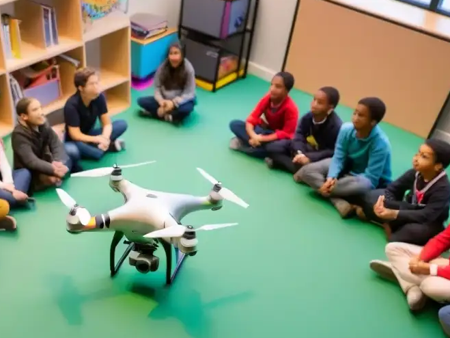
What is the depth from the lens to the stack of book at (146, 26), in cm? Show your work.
Opposite edges: (130, 26), (167, 26)
Physical size across the view ≈ 32.3 cm
Size in the image = 167 - 130 = 37 px
Focal length ≈ 510 px
Depth = focal length · physical size / size in the image = 510 · 32.3 / 37 = 445.2 cm
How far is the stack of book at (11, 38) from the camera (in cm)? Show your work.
Opposite edges: (10, 15), (13, 57)
Physical size across the view ≈ 29.7 cm
Size in the image = √((13 - 10)² + (57 - 15)²) = 42 px
Depth = focal length · physical size / size in the image = 510 · 29.7 / 42 = 360.6 cm
